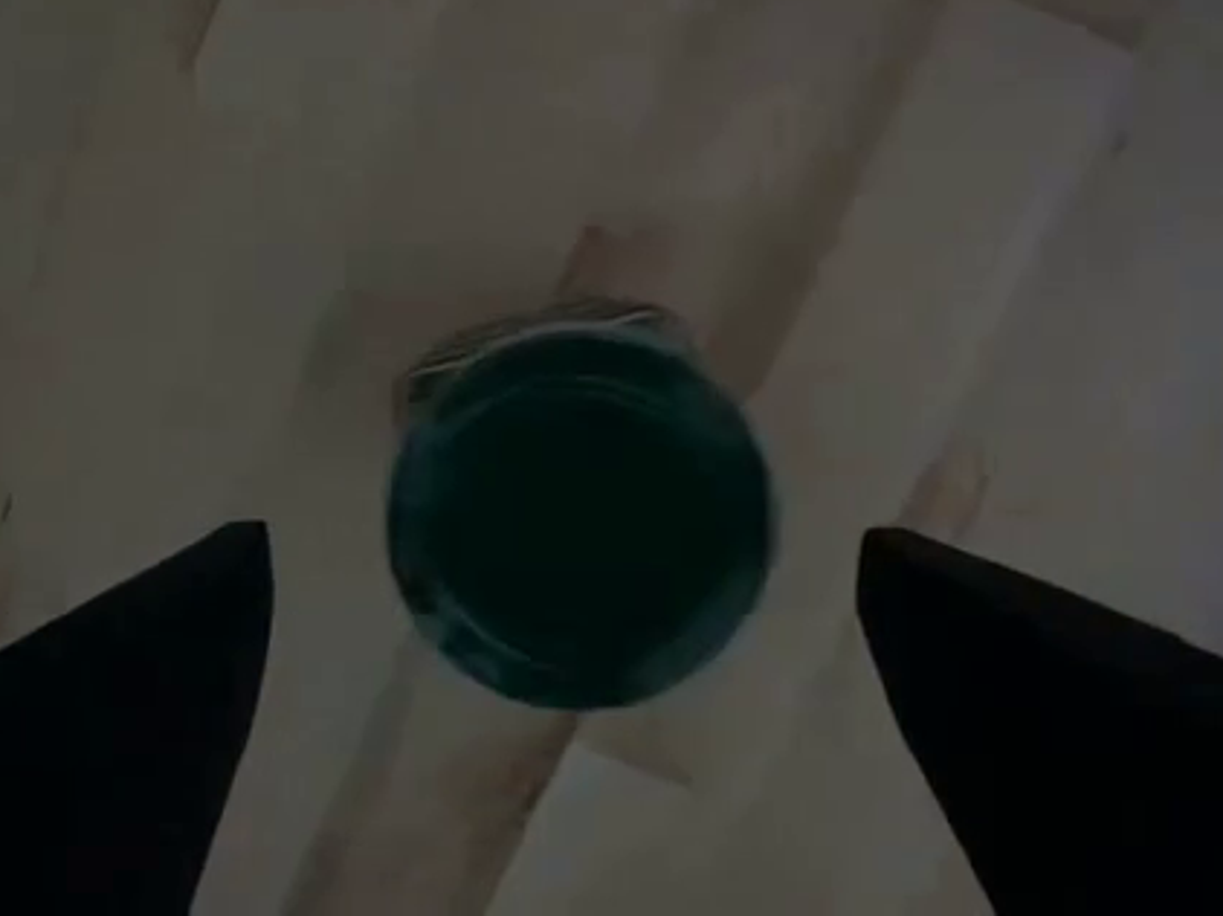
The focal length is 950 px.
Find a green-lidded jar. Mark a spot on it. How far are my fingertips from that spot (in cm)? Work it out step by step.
Where the fingertips would meet: pixel (586, 563), depth ≈ 10.9 cm
Green-lidded jar: pixel (578, 497), depth ≈ 10.7 cm
Forward = object depth - fingertip depth = 10.7 - 10.9 = -0.2 cm
Right of the fingertips ≈ -0.1 cm
Down from the fingertips ≈ -0.8 cm
Distance = √(forward² + right² + down²) = √((-0.2)² + (-0.1)² + (-0.8)²) = 0.8 cm
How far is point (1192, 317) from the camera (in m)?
0.209
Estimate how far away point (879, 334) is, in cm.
21.1
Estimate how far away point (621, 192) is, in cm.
20.8
